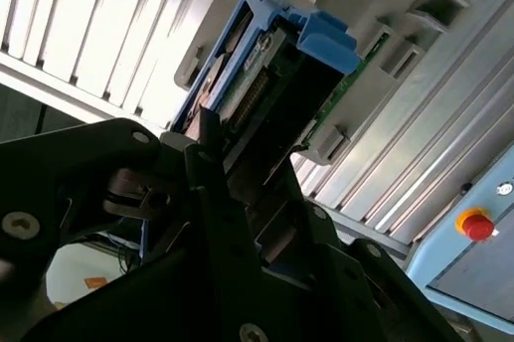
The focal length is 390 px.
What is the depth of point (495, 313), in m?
0.534
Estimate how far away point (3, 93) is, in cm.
130.1
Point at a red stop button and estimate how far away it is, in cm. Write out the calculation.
Pixel: (476, 226)
Endpoints: (466, 209), (482, 240)
Apparent size = sqrt((482 - 466)^2 + (240 - 209)^2) = 35 px
True size: about 3.8 cm
Distance from the camera = focal length * true size / apparent size = 390 * 3.8 / 35 = 42.3 cm
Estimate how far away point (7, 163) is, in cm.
8.2
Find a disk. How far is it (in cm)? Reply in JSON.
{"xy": [260, 66], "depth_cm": 14.0}
